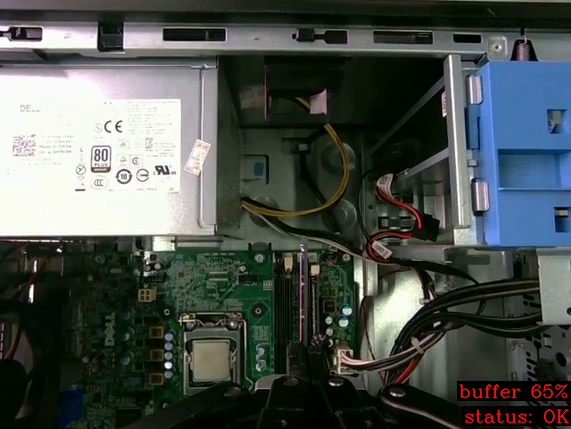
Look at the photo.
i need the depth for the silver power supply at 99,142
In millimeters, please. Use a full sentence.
The estimated depth of the silver power supply at 99,142 from the camera is 156 millimetres.
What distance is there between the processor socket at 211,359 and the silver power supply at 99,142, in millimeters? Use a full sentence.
The straight-line distance between the processor socket at 211,359 and the silver power supply at 99,142 is 194 millimetres.
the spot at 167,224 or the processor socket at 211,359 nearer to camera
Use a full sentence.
Of the spot at 167,224 and the processor socket at 211,359, the one in front from the camera's view is the spot at 167,224.
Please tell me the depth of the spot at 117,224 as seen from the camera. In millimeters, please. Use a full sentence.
The photo places the spot at 117,224 at a depth of 155 millimetres.
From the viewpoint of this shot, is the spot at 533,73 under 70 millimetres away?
No.
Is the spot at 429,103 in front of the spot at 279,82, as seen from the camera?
No.
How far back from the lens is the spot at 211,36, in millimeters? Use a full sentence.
From the lens, the spot at 211,36 is about 152 millimetres away.
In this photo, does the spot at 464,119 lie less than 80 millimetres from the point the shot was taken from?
No.
